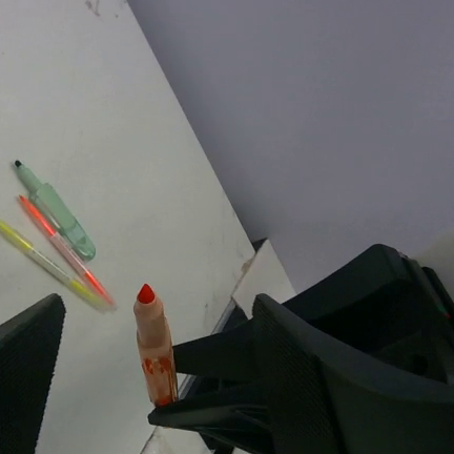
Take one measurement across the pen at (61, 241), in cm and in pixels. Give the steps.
Physical size ~ 13.9 cm
Endpoints: (24, 197), (115, 305)
Size in the image = sqrt((115 - 24)**2 + (305 - 197)**2) = 141 px
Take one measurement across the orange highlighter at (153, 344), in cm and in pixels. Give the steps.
Physical size ~ 1.2 cm
Endpoints: (139, 347), (170, 341)
Size in the image = sqrt((170 - 139)**2 + (347 - 341)**2) = 32 px
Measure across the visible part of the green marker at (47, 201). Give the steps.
Physical size ~ 11.2 cm
Endpoints: (14, 163), (94, 254)
Size in the image = sqrt((94 - 14)**2 + (254 - 163)**2) = 121 px
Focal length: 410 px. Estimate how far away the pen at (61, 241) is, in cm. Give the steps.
Depth = focal length * physical size / size in the image = 410 * 13.9 / 141 = 40.4 cm
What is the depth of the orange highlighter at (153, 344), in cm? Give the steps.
Depth = focal length * physical size / size in the image = 410 * 1.2 / 32 = 15.4 cm
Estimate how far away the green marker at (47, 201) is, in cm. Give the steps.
Depth = focal length * physical size / size in the image = 410 * 11.2 / 121 = 38.0 cm
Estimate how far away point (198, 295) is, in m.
0.55
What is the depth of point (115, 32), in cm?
56.4
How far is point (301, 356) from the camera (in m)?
0.10
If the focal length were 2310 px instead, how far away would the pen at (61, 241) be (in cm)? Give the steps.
Depth = focal length * physical size / size in the image = 2310 * 13.9 / 141 = 227.7 cm
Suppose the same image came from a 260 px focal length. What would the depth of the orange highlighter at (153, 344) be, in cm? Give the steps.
Depth = focal length * physical size / size in the image = 260 * 1.2 / 32 = 9.8 cm
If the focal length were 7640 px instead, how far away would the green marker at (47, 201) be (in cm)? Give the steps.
Depth = focal length * physical size / size in the image = 7640 * 11.2 / 121 = 707.2 cm
